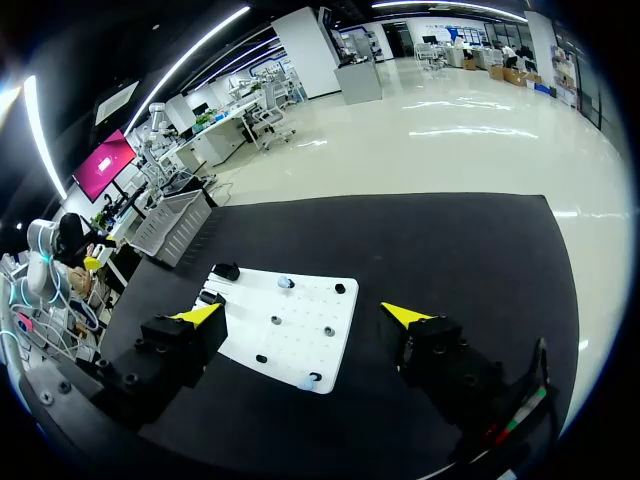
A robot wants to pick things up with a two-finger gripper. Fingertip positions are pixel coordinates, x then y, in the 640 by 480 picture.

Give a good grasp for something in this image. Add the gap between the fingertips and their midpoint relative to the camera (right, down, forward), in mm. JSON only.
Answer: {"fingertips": [[260, 349], [266, 370]], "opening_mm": 34, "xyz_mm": [-61, 173, 248]}

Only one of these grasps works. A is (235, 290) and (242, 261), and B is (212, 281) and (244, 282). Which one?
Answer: A

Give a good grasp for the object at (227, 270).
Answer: [[213, 280], [249, 263]]

